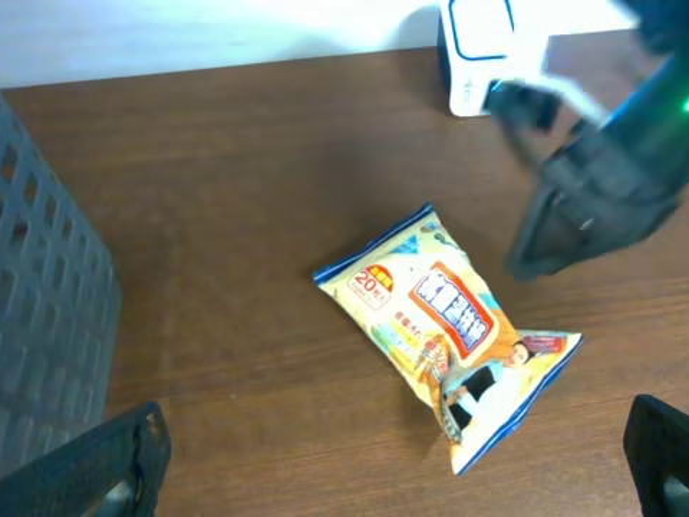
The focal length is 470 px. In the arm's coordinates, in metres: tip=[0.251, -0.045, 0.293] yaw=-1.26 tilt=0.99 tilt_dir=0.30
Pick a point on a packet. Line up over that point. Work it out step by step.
Packet: pixel (477, 366)
Spot straight below the gripper: (386, 505)
Error right in the image ≈ 0.068 m
Error up in the image ≈ 0.094 m
Image right, in the arm's axes = (cos(yaw), sin(yaw)) = (cos(-1.26), sin(-1.26)) = (0.306, -0.952)
Image up, in the arm's axes = (-sin(yaw), cos(yaw)) = (0.952, 0.306)
Move = error right * image right + error up * image up = 0.068 * (0.306, -0.952) + 0.094 * (0.952, 0.306) = (0.110, -0.036) m
Target = tip + move = (0.251, -0.045) + (0.110, -0.036) = (0.361, -0.081) m
Distance to move = sqrt(0.110^2 + (-0.036)^2) = 0.116 m
Already lined up (within 0.02 m)? 0.116 >= 0.02, so no
